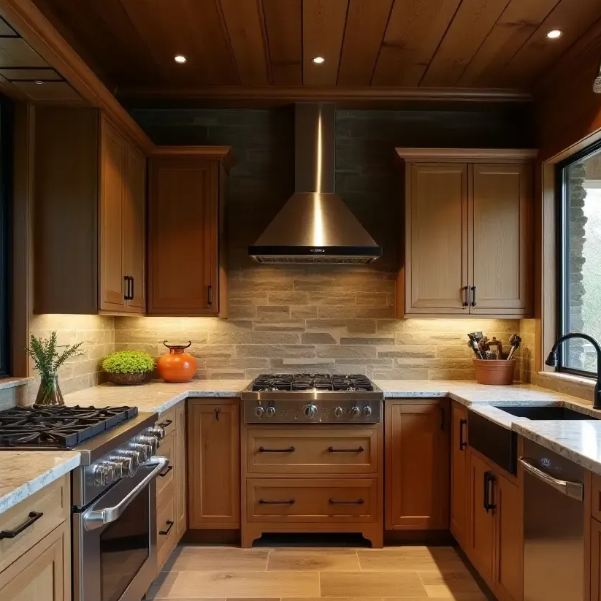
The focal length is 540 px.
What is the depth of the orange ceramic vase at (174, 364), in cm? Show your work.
Opposite edges: (176, 344), (176, 383)
True size ≈ 25.5 cm
Size in pixels = 383 - 344 = 39 px
Depth = focal length × true size / size in pixels = 540 × 25.5 / 39 = 353.1 cm
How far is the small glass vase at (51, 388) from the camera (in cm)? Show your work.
Opposite edges: (49, 375), (49, 405)
True size ≈ 14.3 cm
Size in pixels = 405 - 375 = 30 px
Depth = focal length × true size / size in pixels = 540 × 14.3 / 30 = 257.4 cm
